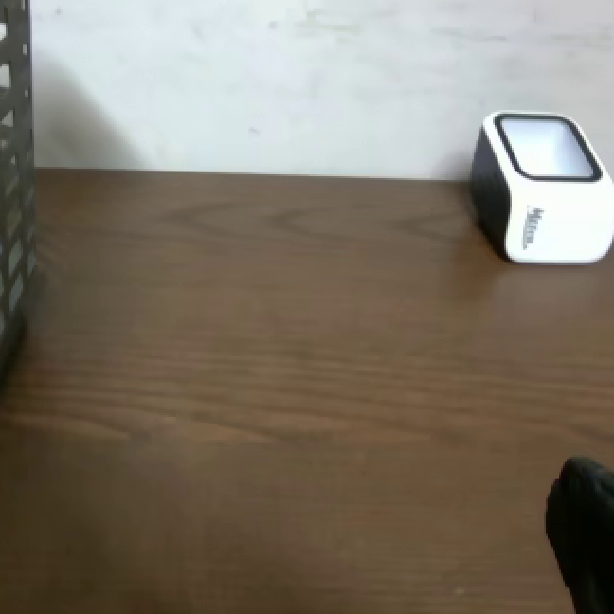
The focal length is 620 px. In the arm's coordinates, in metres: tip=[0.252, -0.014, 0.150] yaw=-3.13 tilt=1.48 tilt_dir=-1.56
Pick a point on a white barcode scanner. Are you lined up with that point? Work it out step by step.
White barcode scanner: pixel (544, 196)
Where the gripper would land if it went straight down: below the picture
Error right in the picture ≈ 0.228 m
Error up in the picture ≈ 0.366 m
Picture right, in the arm's axes = (cos(yaw), sin(yaw)) = (cos(-3.13), sin(-3.13)) = (-1.000, -0.012)
Picture up, in the arm's axes = (-sin(yaw), cos(yaw)) = (0.012, -1.000)
Move = error right * picture right + error up * picture up = 0.228 * (-1.000, -0.012) + 0.366 * (0.012, -1.000) = (-0.224, -0.369) m
Target = tip + move = (0.252, -0.014) + (-0.224, -0.369) = (0.028, -0.383) m
Length of the move = sqrt((-0.224)^2 + (-0.369)^2) = 0.432 m
Lined up (within 0.02 m)? 0.432 >= 0.02, so no
